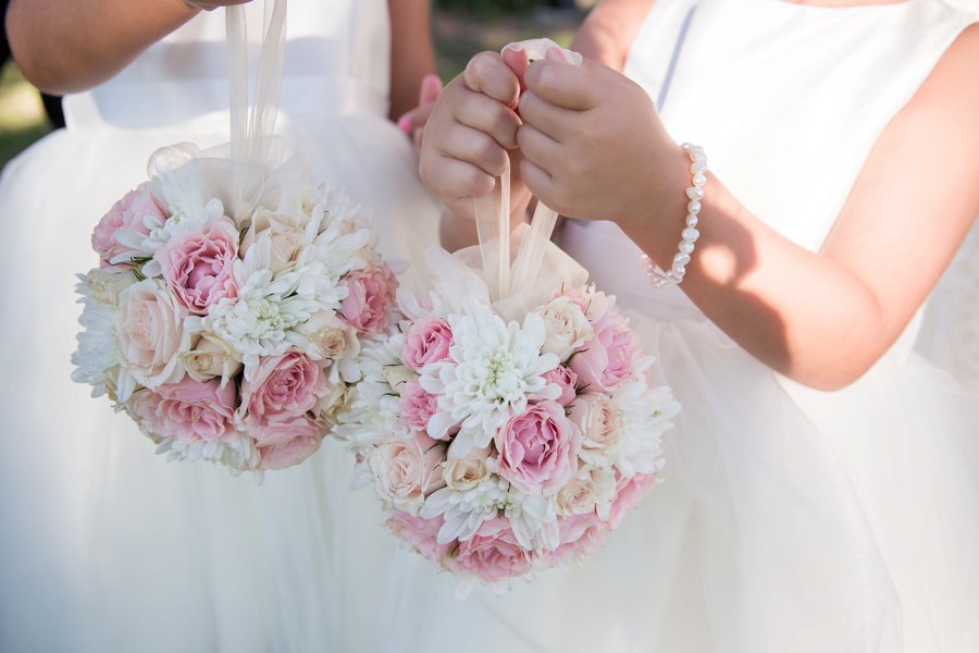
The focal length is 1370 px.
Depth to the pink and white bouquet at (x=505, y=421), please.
~54.6 centimetres
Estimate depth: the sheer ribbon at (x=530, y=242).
~59.8 centimetres
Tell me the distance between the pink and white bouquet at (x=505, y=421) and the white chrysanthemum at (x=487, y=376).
~2.0 centimetres
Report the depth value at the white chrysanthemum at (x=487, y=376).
~55.1 centimetres
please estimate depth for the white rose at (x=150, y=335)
~57.9 centimetres
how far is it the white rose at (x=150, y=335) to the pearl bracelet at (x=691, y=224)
~23.9 centimetres
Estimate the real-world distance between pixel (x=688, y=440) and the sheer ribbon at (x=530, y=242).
~14.7 centimetres
